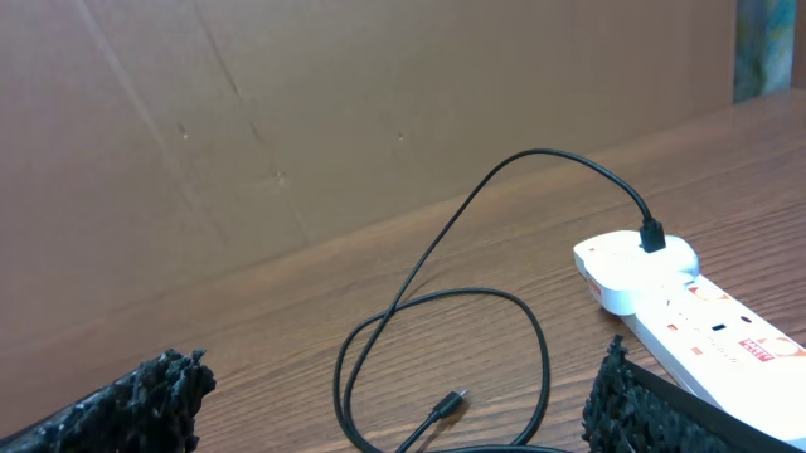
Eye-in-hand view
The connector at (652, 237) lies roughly two hundred sixty-five millimetres from the fingertips.
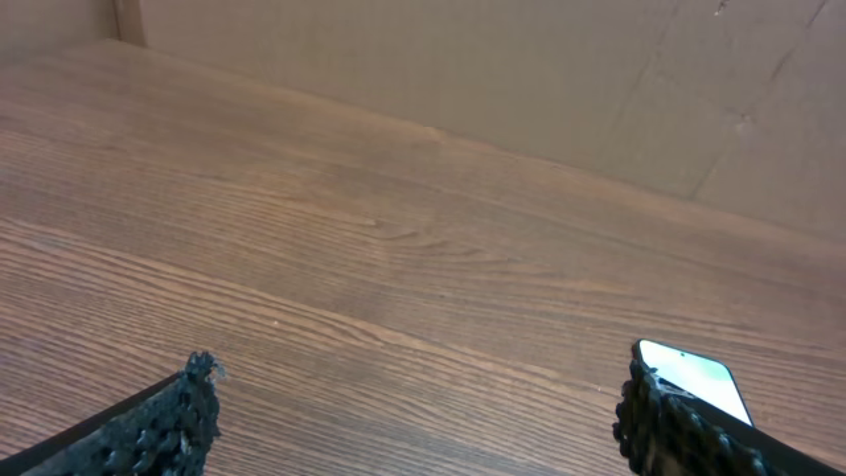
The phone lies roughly three hundred twenty-one millimetres from the fingertips.
